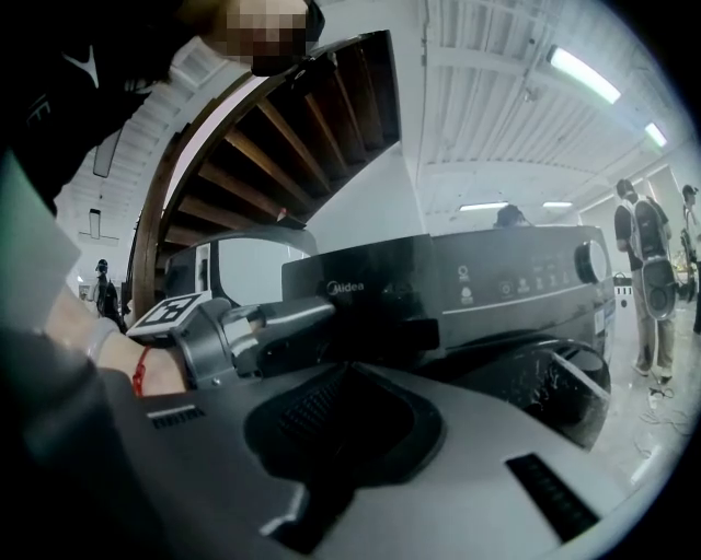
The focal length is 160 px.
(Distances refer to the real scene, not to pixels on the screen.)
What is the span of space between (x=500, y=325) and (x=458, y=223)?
4.568m

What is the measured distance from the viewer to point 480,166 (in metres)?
1.985

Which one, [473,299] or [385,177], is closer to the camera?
[473,299]

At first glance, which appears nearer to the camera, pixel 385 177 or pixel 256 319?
pixel 256 319

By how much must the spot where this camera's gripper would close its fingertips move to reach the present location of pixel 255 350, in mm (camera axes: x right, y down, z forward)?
(-72, 5, 11)

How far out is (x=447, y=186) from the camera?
256.2cm

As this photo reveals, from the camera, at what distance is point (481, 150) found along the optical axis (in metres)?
1.684

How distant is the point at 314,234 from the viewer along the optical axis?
179.6 centimetres

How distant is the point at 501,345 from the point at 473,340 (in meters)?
0.032

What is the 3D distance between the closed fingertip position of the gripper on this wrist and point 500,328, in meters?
0.179

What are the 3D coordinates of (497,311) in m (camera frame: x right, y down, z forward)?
(0.163, 0.035, 0.148)

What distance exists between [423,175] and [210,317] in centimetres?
291.0

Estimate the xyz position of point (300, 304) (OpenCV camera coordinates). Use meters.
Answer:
(-0.050, 0.024, 0.155)

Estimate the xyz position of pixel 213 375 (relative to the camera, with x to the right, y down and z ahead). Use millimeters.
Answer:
(-89, 62, 78)

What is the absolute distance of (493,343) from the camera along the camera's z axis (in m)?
0.143

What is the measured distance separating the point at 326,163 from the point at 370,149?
601 mm

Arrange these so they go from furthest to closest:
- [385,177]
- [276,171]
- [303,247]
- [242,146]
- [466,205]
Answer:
[466,205] > [385,177] > [276,171] > [242,146] > [303,247]

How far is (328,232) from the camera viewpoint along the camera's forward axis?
1.771 meters

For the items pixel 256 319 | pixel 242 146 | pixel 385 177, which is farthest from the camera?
pixel 385 177

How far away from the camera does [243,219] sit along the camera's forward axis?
131.9 centimetres

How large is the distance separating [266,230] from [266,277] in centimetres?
16.3

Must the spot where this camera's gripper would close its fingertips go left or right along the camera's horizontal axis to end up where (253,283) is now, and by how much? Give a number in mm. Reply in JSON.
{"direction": "left", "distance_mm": 281}

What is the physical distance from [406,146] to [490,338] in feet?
7.102

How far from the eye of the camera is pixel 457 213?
342.3 centimetres

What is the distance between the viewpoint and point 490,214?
3.205 m

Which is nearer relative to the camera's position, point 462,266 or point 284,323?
point 284,323
